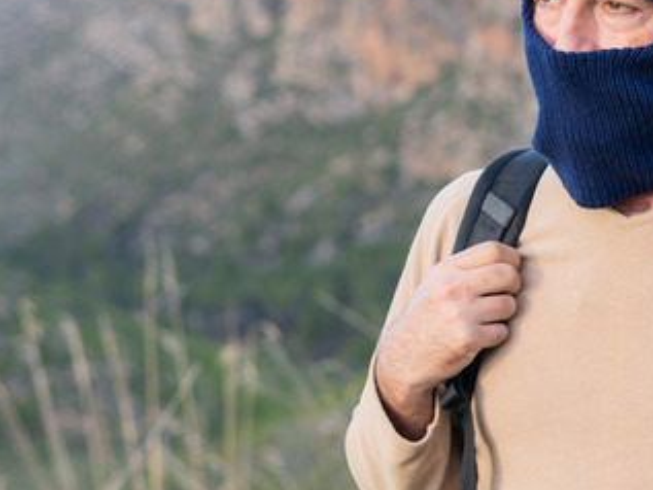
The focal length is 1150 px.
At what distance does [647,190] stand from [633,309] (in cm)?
16

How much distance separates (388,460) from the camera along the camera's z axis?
1.65 meters

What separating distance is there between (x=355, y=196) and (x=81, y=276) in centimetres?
1137

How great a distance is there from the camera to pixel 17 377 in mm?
13233

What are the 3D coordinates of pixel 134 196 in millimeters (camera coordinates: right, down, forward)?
(-7650, -1929, 45824)

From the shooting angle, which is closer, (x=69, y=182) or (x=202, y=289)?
(x=202, y=289)

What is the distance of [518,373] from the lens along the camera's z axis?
1.54 meters

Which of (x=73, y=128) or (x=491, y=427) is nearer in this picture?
(x=491, y=427)

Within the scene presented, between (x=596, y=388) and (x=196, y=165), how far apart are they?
45.0 meters

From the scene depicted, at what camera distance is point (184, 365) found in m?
3.65

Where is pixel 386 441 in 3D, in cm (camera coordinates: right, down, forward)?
(8, 28, 163)

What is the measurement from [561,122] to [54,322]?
14.6 metres

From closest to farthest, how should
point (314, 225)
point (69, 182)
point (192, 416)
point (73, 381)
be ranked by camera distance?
point (192, 416), point (73, 381), point (314, 225), point (69, 182)

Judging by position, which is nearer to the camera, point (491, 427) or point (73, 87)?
point (491, 427)

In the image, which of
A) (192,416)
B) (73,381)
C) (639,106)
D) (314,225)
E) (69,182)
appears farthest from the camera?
(69,182)

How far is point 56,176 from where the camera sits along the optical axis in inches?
1966

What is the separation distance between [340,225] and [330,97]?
9672 millimetres

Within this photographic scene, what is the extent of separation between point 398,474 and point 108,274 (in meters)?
42.2

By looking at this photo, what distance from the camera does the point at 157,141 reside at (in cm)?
4844

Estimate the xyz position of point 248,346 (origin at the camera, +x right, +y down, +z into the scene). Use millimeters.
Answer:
(-291, 379, 4258)

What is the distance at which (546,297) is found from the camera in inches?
60.7

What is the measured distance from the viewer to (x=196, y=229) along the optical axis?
142 ft

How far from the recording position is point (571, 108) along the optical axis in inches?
59.2
